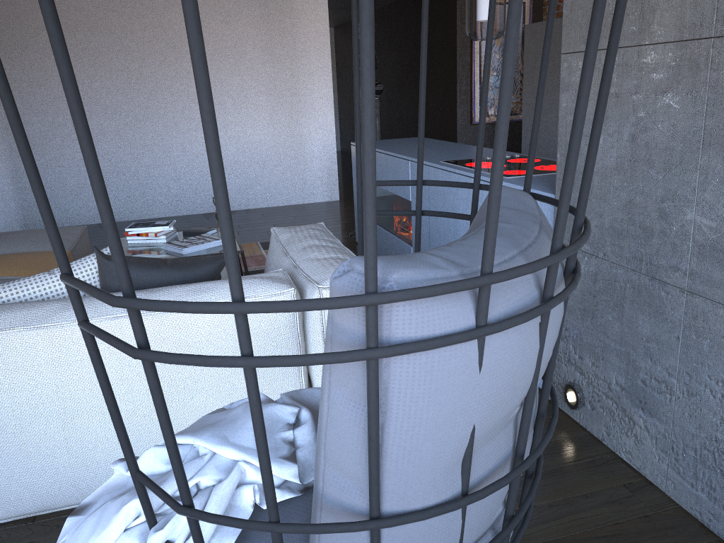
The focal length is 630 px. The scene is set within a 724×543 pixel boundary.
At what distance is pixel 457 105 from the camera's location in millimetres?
7472

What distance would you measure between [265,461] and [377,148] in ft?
12.9

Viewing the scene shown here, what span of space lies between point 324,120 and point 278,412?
641 centimetres

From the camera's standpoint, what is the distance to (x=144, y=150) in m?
6.64

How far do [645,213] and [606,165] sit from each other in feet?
0.77

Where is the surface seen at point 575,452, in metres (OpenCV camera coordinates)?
(0.75, 0.62, 2.20)

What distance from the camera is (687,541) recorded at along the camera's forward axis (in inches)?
69.3

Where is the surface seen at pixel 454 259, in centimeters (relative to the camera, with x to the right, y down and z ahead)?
(10, -2, 68)

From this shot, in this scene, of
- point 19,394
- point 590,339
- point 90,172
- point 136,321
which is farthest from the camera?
point 590,339

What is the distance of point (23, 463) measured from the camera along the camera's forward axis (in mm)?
1904

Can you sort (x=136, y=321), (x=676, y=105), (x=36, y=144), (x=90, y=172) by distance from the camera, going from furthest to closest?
(x=36, y=144) → (x=676, y=105) → (x=136, y=321) → (x=90, y=172)

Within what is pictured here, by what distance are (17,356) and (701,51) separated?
2.07 metres

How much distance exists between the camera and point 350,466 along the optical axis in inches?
26.8

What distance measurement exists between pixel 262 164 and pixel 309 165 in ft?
1.75

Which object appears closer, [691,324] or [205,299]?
[691,324]

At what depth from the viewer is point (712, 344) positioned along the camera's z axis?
170 centimetres

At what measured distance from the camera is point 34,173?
25.3 inches

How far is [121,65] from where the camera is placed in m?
6.37

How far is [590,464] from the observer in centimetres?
213

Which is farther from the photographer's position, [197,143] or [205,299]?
[197,143]

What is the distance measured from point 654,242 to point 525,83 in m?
5.30

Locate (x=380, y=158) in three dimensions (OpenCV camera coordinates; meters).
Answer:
(0.13, -0.82, 4.38)

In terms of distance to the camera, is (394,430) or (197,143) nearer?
(394,430)
